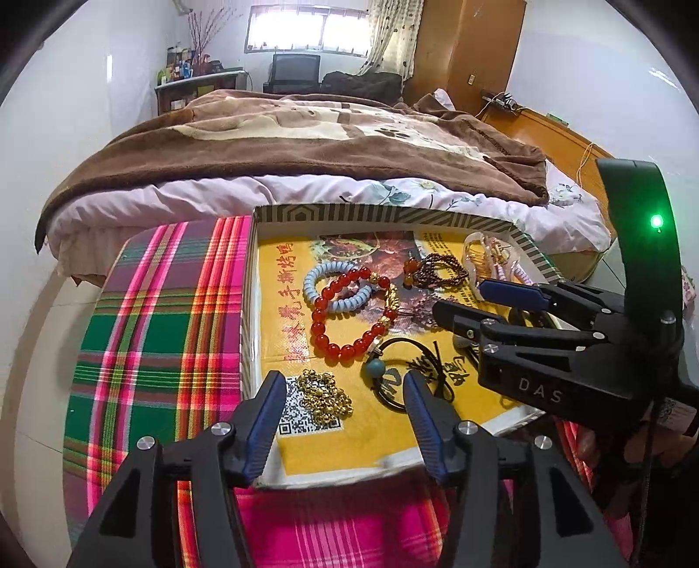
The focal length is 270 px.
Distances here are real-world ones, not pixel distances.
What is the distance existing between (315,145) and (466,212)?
1.331 feet

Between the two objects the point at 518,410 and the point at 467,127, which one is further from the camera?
the point at 467,127

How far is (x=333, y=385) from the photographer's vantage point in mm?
165

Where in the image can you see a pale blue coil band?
(311, 282)

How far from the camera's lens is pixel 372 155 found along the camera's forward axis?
2.049 ft

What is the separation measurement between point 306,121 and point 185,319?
2.764 feet

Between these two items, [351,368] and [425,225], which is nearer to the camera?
[351,368]

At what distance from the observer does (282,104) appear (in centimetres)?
92.8

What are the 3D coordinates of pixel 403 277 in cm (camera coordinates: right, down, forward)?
(5.1, -2.5, 23.9)

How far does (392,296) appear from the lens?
20.8cm

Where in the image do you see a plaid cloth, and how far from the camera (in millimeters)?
(157, 332), 169 millimeters

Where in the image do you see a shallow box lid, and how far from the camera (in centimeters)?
(393, 213), 26.9 centimeters

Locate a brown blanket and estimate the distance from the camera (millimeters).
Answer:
[306, 131], 676 millimeters

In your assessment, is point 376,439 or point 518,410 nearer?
point 376,439

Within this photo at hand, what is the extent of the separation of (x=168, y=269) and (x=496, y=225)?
0.386 metres

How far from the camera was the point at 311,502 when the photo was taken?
0.389 feet

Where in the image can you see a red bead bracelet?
[349,315]

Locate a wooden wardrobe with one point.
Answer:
(467, 48)

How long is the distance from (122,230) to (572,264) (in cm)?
127.4

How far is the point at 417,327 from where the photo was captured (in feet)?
0.667

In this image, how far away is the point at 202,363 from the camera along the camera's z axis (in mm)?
162

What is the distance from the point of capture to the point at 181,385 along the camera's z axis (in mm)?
149

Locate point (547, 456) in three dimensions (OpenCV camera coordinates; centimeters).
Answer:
(5.9, 4.4, 5.3)
